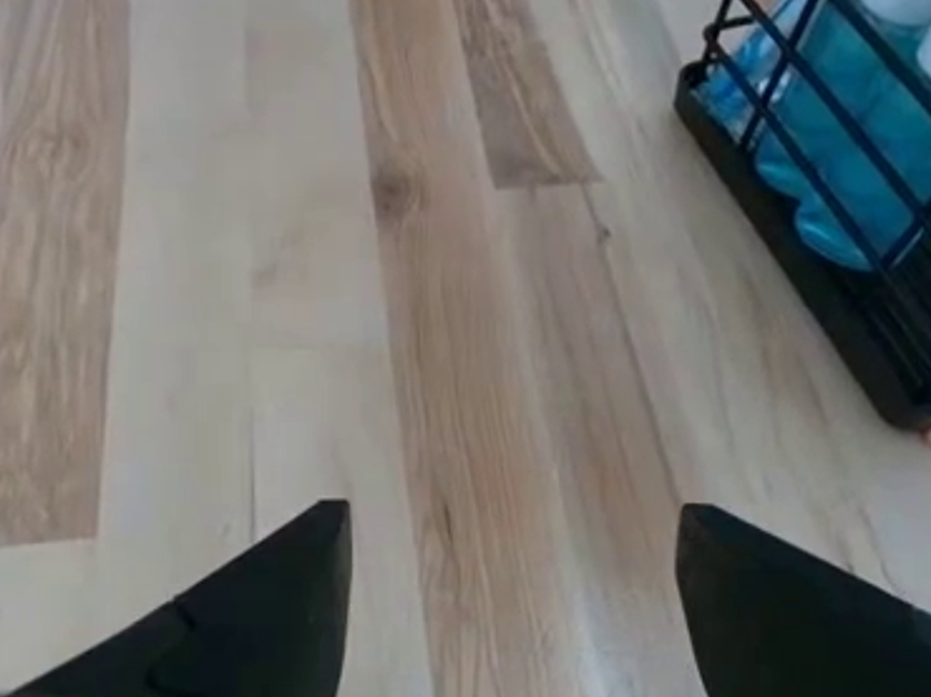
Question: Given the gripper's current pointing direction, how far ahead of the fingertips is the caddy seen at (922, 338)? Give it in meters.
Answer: Roughly 0.138 m.

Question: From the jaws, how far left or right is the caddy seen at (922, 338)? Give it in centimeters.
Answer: Right by 13.4 cm.

